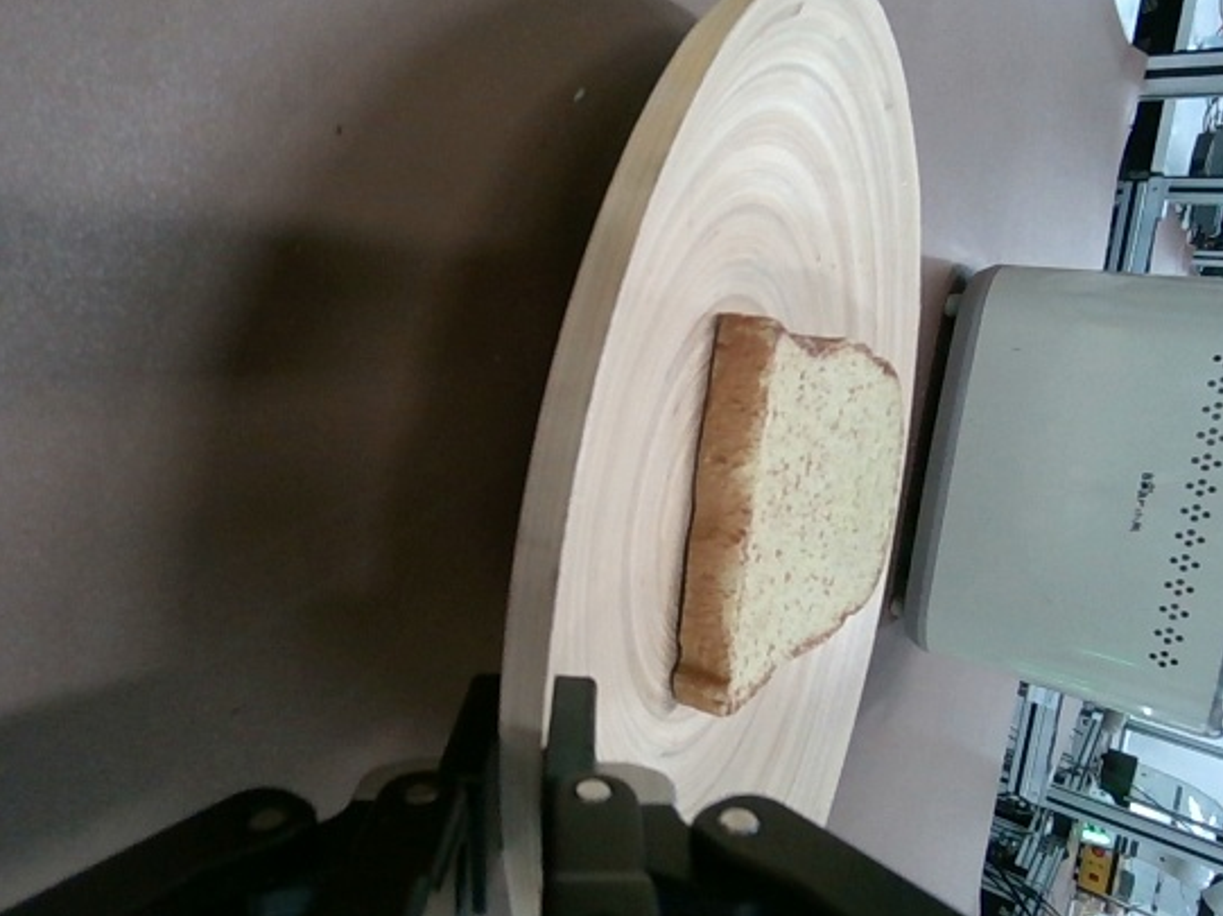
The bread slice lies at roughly 0.270 m from the camera.
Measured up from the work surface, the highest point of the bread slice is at 0.043 m.
